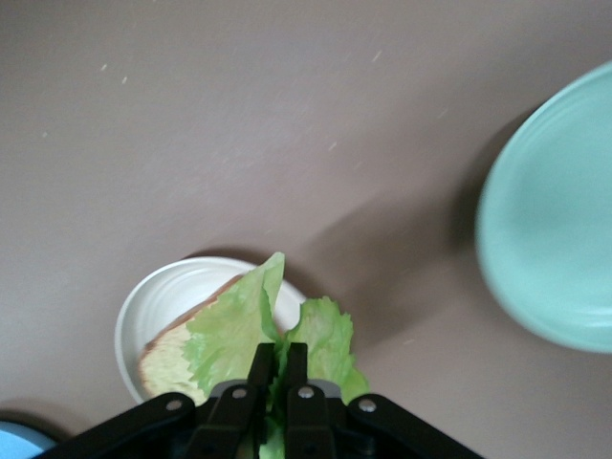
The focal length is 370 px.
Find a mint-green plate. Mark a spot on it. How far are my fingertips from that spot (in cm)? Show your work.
Where the fingertips would meet: pixel (284, 365), depth: about 16.4 cm
Mint-green plate: pixel (545, 207), depth: about 26.0 cm
Forward = object depth - fingertip depth = 26.0 - 16.4 = 9.6 cm
Right of the fingertips: about 17.9 cm
Down from the fingertips: about -7.6 cm
Total distance = sqrt(forward^2 + right^2 + down^2) = sqrt(9.6^2 + 17.9^2 + (-7.6)^2) = 21.7 cm
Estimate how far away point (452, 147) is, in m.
0.264
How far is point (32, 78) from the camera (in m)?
0.303
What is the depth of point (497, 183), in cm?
24.7
